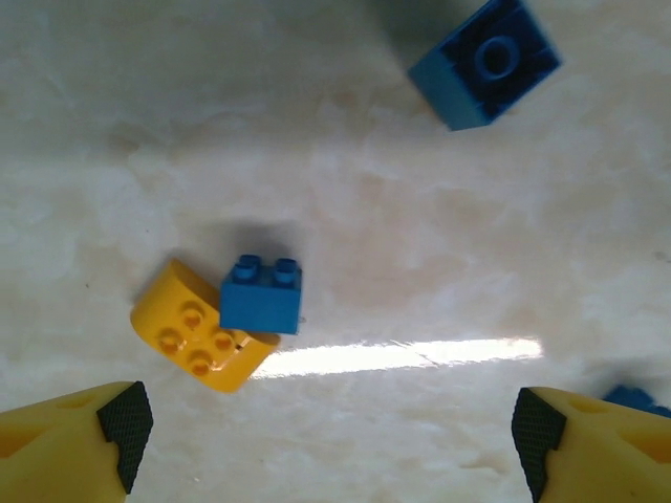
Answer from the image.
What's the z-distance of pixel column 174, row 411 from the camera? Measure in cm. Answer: 20.6cm from the camera.
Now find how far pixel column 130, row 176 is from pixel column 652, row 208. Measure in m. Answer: Looks like 0.241m.
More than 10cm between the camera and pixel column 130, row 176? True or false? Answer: True.
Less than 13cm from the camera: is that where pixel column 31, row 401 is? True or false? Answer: False.
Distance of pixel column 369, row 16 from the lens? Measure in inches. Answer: The depth is 6.6in.
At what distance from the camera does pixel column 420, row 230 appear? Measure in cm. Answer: 19.0cm from the camera.
